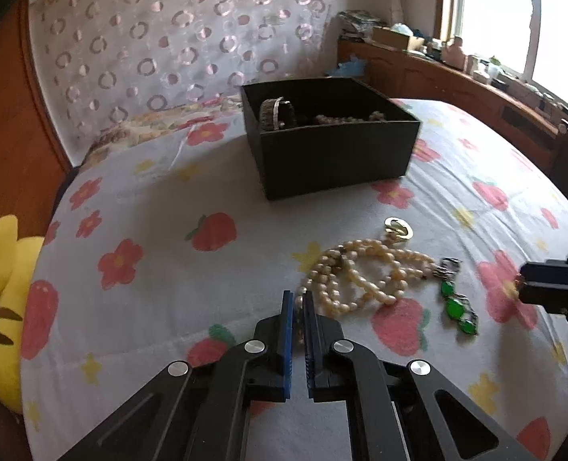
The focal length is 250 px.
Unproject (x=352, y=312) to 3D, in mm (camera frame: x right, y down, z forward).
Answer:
(37, 44, 124)

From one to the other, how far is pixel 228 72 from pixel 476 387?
2.107m

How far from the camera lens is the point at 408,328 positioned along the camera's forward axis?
0.114 meters

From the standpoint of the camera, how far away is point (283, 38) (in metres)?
1.524

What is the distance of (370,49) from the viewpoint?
4.630 feet

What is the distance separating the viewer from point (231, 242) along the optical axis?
160 millimetres

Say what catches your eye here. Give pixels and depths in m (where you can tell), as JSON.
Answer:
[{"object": "gold ring", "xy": [399, 229]}, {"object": "green-stone chain", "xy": [457, 305]}, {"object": "cluttered wooden counter", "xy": [479, 81], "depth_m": 0.859}, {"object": "pearl necklace", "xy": [380, 295]}, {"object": "yellow plush toy", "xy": [1, 295]}, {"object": "patterned curtain", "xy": [178, 45], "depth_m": 1.296}]

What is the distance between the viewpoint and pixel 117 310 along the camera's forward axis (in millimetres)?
128

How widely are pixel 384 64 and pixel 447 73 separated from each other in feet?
1.799

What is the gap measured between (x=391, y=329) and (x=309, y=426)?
2.59 inches

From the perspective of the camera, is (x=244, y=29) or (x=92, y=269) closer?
(x=92, y=269)

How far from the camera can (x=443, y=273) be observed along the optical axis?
0.132 m

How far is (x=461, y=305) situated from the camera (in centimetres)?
11.4

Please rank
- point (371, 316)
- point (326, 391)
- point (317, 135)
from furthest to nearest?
point (317, 135), point (371, 316), point (326, 391)

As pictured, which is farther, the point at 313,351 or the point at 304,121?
the point at 304,121

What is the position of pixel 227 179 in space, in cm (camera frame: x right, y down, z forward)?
(-4.9, -4.5, 20.8)

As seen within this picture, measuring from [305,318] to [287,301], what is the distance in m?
0.018

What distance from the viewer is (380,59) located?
4.548 ft
